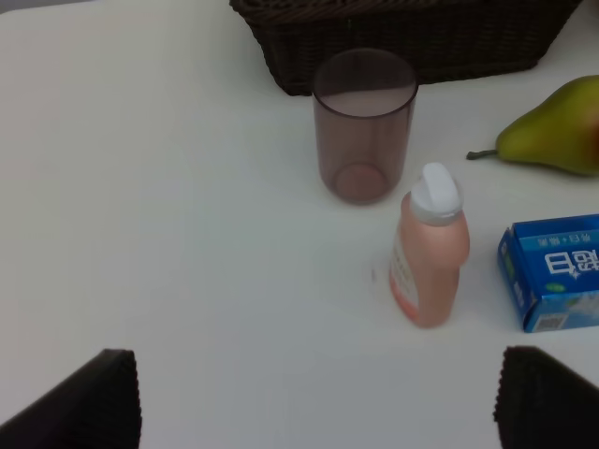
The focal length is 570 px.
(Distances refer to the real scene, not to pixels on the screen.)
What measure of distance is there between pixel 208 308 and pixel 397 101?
0.155 metres

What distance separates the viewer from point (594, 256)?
0.939 ft

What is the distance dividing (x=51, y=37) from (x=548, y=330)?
426mm

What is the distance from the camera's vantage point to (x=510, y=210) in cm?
35.3

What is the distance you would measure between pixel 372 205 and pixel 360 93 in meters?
0.076

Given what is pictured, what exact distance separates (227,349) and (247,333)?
0.044 ft

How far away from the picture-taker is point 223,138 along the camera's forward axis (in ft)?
1.296

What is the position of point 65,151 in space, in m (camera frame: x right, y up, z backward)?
(-0.160, 0.048, -0.395)

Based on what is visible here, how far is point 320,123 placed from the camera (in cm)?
31.0

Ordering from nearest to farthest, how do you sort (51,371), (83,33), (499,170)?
1. (51,371)
2. (499,170)
3. (83,33)

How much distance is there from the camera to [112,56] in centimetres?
45.1

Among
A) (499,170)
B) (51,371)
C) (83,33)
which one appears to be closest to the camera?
(51,371)

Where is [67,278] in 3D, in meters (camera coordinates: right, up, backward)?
(-0.135, -0.033, -0.336)

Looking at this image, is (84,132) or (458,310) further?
(84,132)

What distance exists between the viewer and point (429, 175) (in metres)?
0.254

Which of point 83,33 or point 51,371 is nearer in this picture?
point 51,371

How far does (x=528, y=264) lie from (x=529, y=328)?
37mm

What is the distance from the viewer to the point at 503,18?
1.230 ft

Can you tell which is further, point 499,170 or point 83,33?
point 83,33

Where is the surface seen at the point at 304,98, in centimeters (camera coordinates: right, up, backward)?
(0.4, 9.0, -41.7)

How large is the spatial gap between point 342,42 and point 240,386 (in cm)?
22.6

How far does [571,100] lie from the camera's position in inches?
12.95

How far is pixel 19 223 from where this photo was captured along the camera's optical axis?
36.2cm
